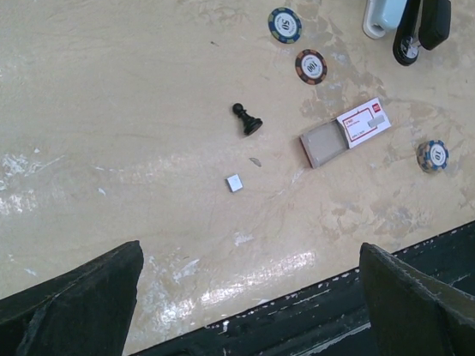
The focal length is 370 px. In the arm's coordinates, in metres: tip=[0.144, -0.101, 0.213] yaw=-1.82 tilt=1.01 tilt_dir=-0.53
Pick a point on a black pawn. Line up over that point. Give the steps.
Black pawn: at (250, 122)
Going straight down, the gripper lands at: (168, 237)
Gap right in the picture ≈ 0.072 m
Gap up in the picture ≈ 0.111 m
Picture right, in the arm's axes = (cos(yaw), sin(yaw)) = (cos(-1.82), sin(-1.82)) = (-0.247, -0.969)
Picture up, in the arm's axes = (-sin(yaw), cos(yaw)) = (0.969, -0.247)
Move = gap right × picture right + gap up × picture up = 0.072 × (-0.247, -0.969) + 0.111 × (0.969, -0.247) = (0.090, -0.097) m
Goal = tip + move = (0.144, -0.101) + (0.090, -0.097) = (0.234, -0.198) m
Length of the move = √(0.090² + (-0.097)²) = 0.132 m
Lined up before moving (within 0.02 m)? 0.132 ≥ 0.02, so no
